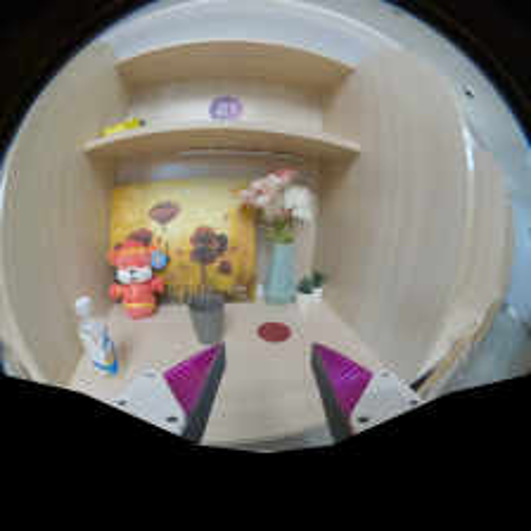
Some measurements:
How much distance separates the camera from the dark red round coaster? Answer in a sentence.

From the lens, the dark red round coaster is about 53.9 cm away.

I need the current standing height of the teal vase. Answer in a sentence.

As it sits, the teal vase is 19.2 cm tall.

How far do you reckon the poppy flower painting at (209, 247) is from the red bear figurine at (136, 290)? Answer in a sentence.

Going straight from the poppy flower painting at (209, 247) to the red bear figurine at (136, 290) covers 26.2 cm.

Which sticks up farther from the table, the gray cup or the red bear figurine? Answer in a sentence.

Of the gray cup and the red bear figurine, the red bear figurine is taller.

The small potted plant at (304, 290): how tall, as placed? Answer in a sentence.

The small potted plant at (304, 290) rises 9.0 cm from the table.

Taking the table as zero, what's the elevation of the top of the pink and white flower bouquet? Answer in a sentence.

The top of the pink and white flower bouquet is 41.1 cm above the table.

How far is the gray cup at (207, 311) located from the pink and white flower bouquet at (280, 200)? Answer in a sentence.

A string stretched from the gray cup at (207, 311) to the pink and white flower bouquet at (280, 200) would measure 34.9 cm.

